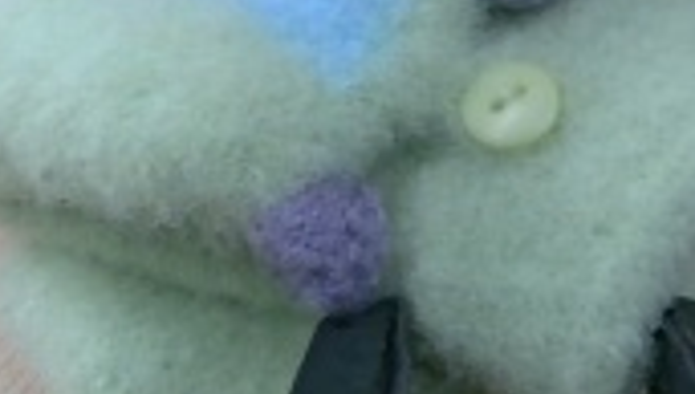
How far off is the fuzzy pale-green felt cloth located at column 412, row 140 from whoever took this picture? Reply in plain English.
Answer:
I'd estimate 9.4 centimetres.
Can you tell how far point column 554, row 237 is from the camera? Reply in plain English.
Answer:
It's 9.1 centimetres away.
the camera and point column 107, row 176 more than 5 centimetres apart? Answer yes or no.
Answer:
yes
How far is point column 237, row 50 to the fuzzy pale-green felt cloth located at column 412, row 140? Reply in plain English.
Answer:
~2.0 centimetres
